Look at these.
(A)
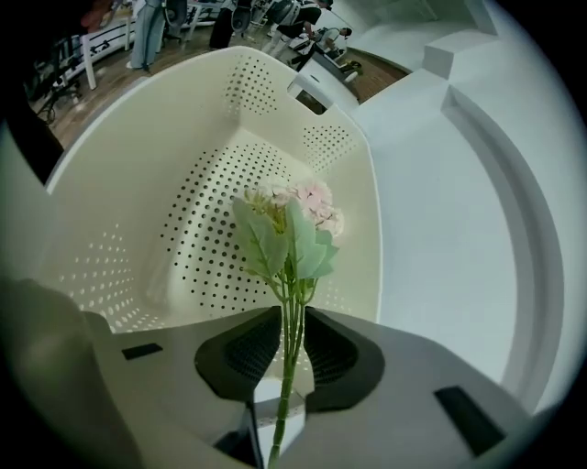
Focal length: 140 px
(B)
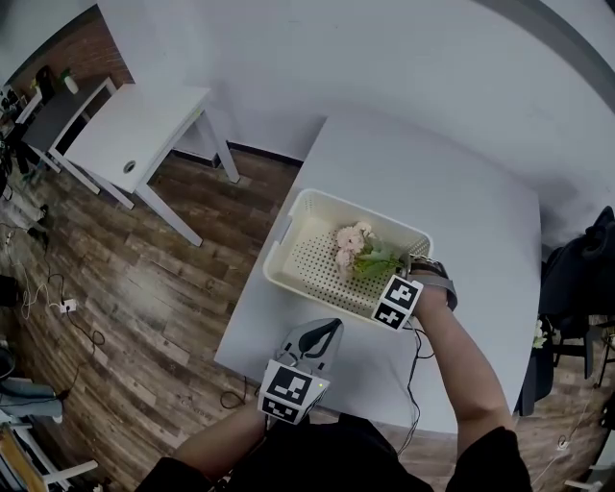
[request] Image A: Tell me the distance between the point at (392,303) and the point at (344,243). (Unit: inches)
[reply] 25 in.
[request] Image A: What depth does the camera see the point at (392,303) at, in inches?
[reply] 22 in.
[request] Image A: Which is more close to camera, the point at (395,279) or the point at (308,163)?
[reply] The point at (308,163).
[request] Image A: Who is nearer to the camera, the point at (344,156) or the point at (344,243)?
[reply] The point at (344,243).
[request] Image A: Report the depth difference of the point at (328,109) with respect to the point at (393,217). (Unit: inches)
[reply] -20 in.
